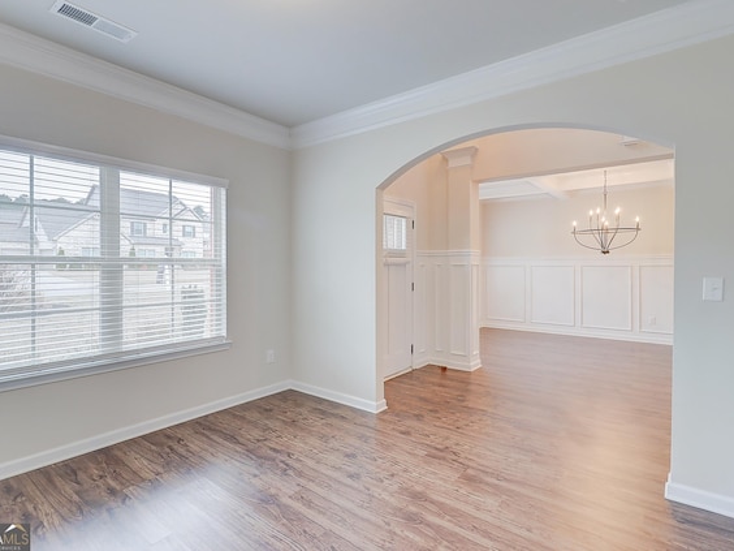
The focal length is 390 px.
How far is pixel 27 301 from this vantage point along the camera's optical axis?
2.53m

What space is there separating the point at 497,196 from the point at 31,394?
7.64 metres

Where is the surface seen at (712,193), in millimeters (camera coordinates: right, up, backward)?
(1928, 458, -2184)

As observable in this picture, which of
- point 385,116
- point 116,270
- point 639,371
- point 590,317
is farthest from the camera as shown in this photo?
point 590,317

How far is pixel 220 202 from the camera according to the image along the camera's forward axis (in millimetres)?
3623

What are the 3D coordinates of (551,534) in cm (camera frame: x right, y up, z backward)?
(93, -131, -197)

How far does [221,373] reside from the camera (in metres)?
3.67

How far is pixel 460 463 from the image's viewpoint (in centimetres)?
269

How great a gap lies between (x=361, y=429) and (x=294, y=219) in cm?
226

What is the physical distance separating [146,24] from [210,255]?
1.83 m

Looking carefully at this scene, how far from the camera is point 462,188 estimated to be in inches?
203

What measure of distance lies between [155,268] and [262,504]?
203 centimetres

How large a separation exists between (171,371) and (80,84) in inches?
89.5

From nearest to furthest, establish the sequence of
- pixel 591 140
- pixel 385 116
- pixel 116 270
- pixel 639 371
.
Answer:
1. pixel 116 270
2. pixel 385 116
3. pixel 591 140
4. pixel 639 371

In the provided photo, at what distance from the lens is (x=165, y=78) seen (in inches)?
119

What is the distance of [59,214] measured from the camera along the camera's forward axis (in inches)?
105

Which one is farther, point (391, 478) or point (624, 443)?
point (624, 443)

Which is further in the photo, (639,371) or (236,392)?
(639,371)

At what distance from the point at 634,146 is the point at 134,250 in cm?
477

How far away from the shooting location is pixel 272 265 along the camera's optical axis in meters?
4.09

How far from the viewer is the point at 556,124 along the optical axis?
269cm

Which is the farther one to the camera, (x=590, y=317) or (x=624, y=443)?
(x=590, y=317)

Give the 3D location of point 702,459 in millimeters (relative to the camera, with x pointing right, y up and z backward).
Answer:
(1893, -1037, -2211)
